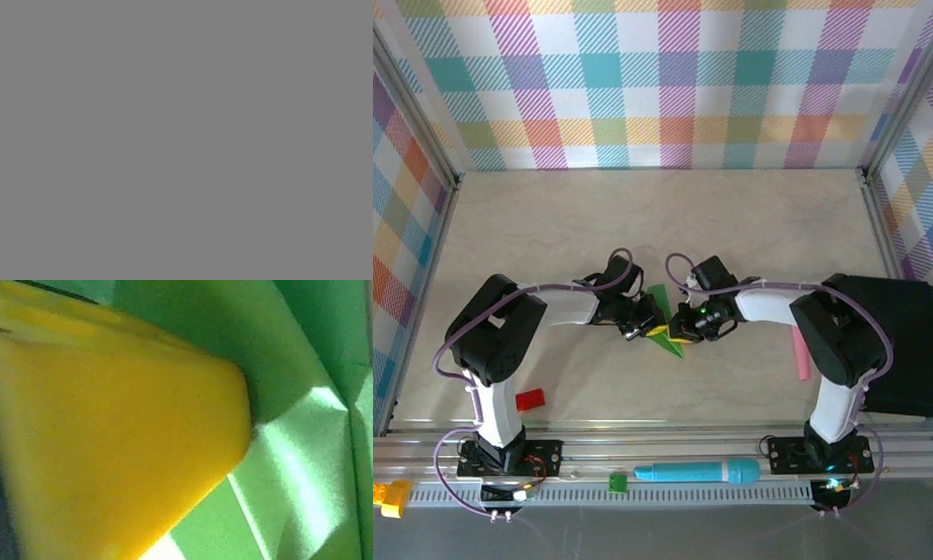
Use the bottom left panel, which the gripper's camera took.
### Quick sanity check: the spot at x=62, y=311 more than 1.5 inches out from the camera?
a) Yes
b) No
a

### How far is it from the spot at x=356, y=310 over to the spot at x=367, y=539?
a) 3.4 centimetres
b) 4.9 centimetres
a

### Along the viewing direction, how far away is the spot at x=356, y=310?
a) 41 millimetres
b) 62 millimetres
b

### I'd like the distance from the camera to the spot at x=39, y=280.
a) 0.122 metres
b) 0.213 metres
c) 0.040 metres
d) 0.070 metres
a

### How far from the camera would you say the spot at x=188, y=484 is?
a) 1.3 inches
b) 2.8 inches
b

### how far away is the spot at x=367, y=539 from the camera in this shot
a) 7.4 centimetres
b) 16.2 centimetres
a

